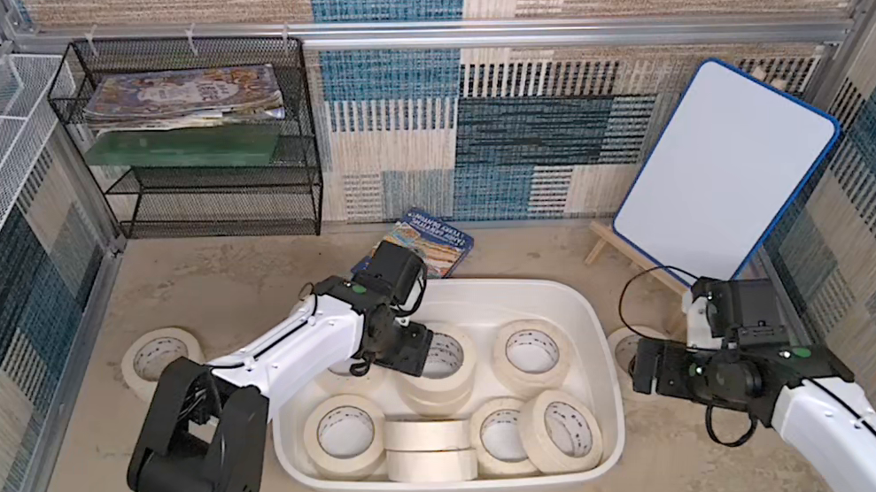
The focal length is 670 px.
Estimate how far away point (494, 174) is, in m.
1.202
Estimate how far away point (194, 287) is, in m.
1.165
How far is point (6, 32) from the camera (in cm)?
93.4
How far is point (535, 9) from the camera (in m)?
0.967
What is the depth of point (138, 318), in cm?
112.7
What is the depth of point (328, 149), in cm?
114.9
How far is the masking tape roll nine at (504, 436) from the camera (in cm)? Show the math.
Physical span ≈ 11.3 cm
Opposite edges: (504, 397), (504, 475)
Apparent span = 475 - 397 = 78 px
Depth = focal length × physical span / apparent span = 670 × 11.3 / 78 = 97.1 cm
